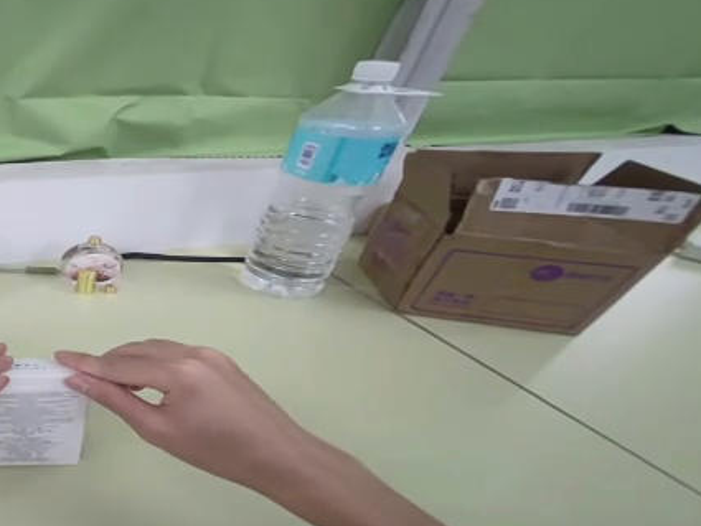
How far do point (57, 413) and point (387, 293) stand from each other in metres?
0.461

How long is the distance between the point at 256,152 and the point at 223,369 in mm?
616

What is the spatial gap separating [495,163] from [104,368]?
0.557 metres

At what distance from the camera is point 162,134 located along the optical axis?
671 mm

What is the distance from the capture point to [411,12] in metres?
0.758

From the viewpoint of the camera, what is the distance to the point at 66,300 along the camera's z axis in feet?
1.713

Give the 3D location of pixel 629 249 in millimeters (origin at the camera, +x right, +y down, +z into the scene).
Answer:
(211, -19, 696)

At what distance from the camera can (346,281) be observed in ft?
2.445

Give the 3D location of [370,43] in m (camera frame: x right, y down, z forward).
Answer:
(0.031, -0.373, 0.802)

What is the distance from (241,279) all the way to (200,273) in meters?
0.047

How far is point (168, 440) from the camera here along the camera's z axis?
281 mm

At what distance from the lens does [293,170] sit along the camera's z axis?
1.861 ft

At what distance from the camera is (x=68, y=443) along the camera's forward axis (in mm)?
330

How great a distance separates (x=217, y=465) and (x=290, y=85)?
0.673 metres

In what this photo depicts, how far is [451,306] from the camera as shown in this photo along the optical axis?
2.335ft

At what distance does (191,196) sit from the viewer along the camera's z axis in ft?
2.200

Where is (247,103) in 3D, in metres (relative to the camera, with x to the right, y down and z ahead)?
(-0.109, -0.287, 0.769)
